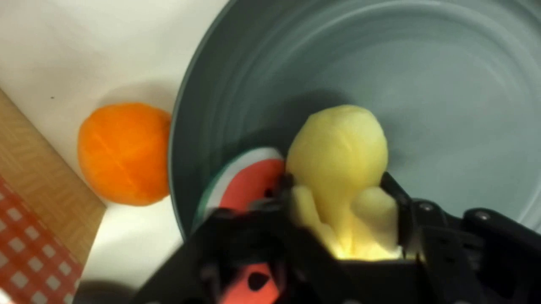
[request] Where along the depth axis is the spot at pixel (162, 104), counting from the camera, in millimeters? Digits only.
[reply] 185
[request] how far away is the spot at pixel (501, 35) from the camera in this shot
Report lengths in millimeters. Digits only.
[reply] 160
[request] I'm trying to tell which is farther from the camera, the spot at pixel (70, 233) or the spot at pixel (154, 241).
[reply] spot at pixel (154, 241)
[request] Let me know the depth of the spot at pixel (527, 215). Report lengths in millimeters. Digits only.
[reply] 191
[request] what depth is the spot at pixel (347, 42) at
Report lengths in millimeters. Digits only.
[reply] 164
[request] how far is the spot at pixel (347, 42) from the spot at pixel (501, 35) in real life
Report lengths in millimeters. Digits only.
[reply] 79
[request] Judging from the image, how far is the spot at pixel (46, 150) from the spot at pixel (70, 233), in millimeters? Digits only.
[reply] 60
